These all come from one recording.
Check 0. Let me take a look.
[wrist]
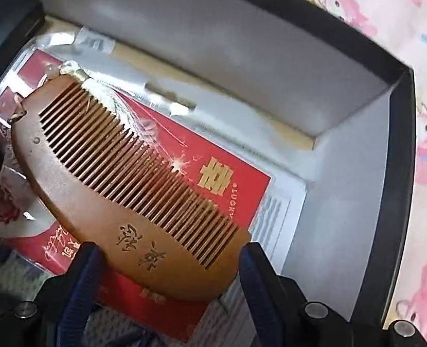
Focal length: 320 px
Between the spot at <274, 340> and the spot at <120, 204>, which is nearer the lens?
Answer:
the spot at <274, 340>
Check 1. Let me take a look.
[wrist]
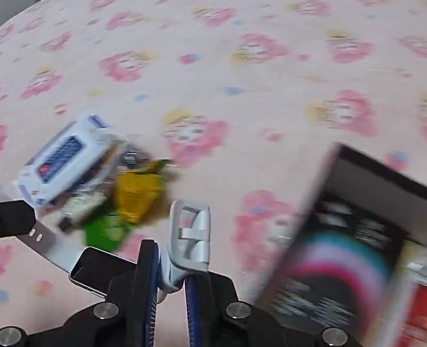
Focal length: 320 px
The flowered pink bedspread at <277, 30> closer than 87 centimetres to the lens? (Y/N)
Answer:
Y
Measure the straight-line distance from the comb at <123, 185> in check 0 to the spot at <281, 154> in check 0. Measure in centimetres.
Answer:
11.4 centimetres
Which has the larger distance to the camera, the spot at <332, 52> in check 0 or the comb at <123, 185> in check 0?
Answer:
the spot at <332, 52> in check 0
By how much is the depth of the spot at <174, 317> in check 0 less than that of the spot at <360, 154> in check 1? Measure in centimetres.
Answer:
11.7 centimetres
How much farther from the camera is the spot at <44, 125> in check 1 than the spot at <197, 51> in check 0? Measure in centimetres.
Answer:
26.4 centimetres
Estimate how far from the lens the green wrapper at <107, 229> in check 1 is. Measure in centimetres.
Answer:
34.9 centimetres
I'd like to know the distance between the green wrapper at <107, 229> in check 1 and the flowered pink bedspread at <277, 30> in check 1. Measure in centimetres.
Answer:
45.2 centimetres
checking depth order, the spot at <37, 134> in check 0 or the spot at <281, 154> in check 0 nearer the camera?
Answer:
the spot at <37, 134> in check 0
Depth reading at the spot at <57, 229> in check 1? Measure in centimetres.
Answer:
35.2 centimetres
